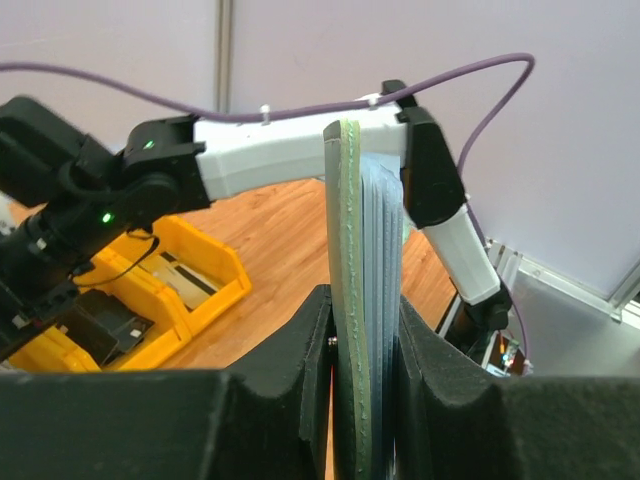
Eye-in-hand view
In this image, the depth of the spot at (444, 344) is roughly 9.3 centimetres.
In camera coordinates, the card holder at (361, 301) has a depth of 10.0 centimetres.
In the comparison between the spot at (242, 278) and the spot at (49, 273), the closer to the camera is the spot at (49, 273).
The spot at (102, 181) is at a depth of 35.6 centimetres.
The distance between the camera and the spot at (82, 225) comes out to 36.7 centimetres.
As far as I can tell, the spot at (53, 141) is 33.4 centimetres from the camera.
